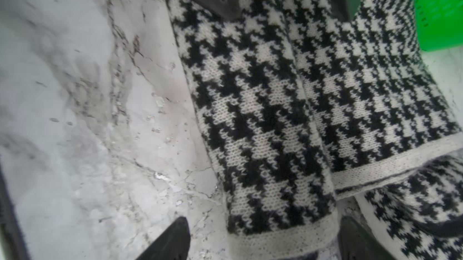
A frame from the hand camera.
Query: lateral offset of the short roll at 266,101 from the gripper fingers?
Result: Right 0.003 m.
Query: how far away is the short roll at 266,101 from the camera in this shot
Result: About 0.119 m.
Query: tell me up or down in the wrist image to point at the short roll at 266,101
Result: Up.
